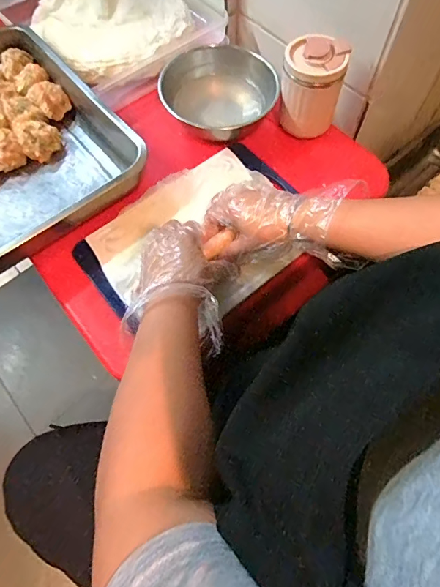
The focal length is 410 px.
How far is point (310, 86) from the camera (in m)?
0.552
